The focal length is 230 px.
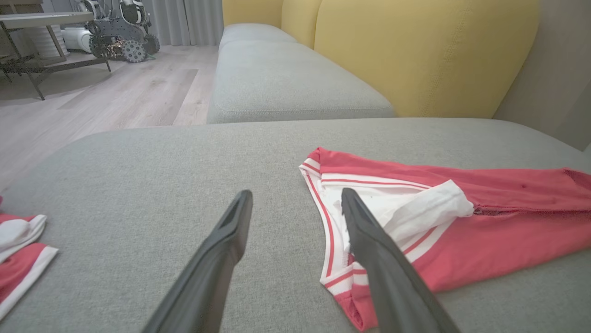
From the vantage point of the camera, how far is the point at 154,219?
23.1 centimetres

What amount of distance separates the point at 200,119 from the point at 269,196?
1153 mm

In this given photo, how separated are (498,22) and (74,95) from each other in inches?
86.17

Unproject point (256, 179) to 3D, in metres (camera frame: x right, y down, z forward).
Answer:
(-0.049, 0.003, 0.286)

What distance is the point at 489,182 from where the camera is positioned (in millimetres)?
285

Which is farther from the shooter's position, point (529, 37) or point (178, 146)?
point (529, 37)

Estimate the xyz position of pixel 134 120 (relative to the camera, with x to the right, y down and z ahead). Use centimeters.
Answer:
(-87.7, -31.0, 121.0)

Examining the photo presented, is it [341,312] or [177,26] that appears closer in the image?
[341,312]

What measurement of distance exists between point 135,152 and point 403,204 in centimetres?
36.6

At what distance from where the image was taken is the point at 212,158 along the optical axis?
320 millimetres

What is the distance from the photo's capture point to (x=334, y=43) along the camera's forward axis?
1.163 m

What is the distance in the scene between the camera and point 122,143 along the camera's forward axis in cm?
35.5

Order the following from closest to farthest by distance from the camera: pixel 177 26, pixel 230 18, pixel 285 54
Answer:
pixel 285 54
pixel 230 18
pixel 177 26

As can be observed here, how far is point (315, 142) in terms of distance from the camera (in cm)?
37.1

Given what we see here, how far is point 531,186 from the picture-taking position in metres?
0.288

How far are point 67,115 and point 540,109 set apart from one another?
6.771 feet

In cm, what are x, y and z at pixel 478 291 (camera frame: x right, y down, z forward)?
(16.5, 10.4, 19.7)

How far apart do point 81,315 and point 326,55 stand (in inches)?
55.56

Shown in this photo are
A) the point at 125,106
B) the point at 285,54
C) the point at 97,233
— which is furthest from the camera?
the point at 125,106

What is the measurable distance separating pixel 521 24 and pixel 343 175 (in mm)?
712

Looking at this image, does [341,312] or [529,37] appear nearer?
[341,312]

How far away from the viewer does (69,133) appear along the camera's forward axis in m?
1.059

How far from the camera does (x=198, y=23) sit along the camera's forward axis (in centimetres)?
294.0
